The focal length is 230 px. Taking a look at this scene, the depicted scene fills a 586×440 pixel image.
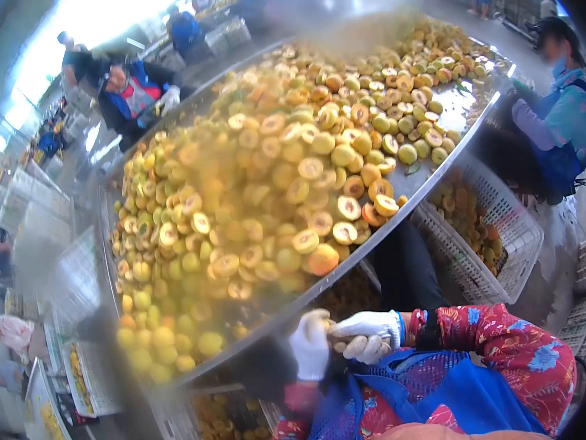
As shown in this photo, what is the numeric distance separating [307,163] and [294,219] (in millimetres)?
152

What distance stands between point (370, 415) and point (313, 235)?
0.384 metres

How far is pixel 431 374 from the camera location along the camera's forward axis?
0.216 meters

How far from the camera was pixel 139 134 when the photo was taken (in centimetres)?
102.2

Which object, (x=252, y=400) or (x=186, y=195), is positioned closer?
(x=186, y=195)

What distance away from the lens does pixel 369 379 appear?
28.0cm

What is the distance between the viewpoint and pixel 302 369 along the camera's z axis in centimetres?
36.3

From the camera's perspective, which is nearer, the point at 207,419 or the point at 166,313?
the point at 166,313

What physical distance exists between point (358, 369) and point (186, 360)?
444 millimetres

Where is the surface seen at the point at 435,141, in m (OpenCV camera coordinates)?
(0.458, -0.250, 0.610)

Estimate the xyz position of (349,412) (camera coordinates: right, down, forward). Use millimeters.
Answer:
(87, 277, 242)

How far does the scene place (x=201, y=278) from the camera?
22.74 inches

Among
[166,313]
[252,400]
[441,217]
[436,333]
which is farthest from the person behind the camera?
[252,400]

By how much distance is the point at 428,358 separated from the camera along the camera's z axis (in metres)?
0.258

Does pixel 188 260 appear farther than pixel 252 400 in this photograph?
No

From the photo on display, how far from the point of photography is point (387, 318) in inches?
13.66

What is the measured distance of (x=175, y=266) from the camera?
0.605 meters

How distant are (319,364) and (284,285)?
0.686 ft

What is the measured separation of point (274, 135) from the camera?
592 mm

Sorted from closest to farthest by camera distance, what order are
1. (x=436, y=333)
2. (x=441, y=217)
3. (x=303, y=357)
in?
(x=436, y=333) < (x=303, y=357) < (x=441, y=217)

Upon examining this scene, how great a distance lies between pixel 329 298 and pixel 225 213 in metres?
0.390

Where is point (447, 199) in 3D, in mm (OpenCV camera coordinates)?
(633, -84, 794)

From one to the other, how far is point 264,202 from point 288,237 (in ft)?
0.406
